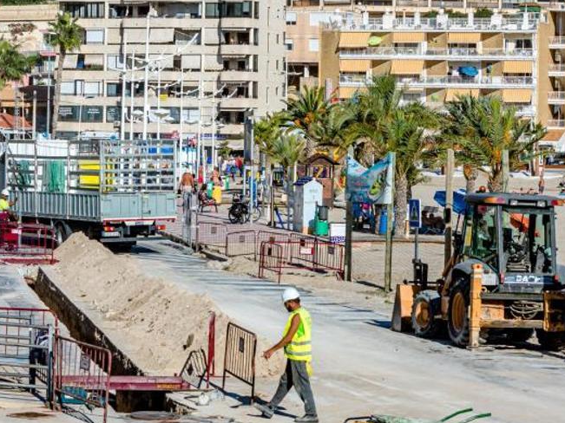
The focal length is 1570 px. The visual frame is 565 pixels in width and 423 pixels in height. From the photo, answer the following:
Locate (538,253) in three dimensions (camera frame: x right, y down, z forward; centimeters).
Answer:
(401, 66, 2453)

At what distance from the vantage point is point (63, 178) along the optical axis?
4415 centimetres

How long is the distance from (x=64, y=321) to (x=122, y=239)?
33.1 feet

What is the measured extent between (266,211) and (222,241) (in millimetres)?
15663

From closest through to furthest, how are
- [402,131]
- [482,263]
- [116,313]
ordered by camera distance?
[482,263] → [116,313] → [402,131]

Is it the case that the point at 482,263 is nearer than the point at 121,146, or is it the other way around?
the point at 482,263

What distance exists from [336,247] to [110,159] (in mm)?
6551

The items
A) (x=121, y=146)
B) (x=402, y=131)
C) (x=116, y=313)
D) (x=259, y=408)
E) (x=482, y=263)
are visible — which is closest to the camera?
(x=259, y=408)

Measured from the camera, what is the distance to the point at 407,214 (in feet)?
178

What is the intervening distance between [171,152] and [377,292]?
16712 mm

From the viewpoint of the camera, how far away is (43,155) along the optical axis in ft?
150

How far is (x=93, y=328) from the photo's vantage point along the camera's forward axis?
28082 millimetres

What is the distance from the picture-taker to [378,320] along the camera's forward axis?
28990mm

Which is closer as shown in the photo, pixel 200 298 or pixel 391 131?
pixel 200 298

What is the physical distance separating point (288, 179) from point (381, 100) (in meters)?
5.02

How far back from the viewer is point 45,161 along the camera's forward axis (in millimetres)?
44769

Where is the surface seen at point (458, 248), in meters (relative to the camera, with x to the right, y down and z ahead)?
(2.85, 0.60, 25.35)

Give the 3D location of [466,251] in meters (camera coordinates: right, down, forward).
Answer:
(2.94, 0.65, 25.04)

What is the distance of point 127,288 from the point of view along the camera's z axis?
106ft

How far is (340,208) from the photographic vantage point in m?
64.1

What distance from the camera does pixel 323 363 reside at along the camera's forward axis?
74.8 ft

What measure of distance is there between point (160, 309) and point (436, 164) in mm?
31532
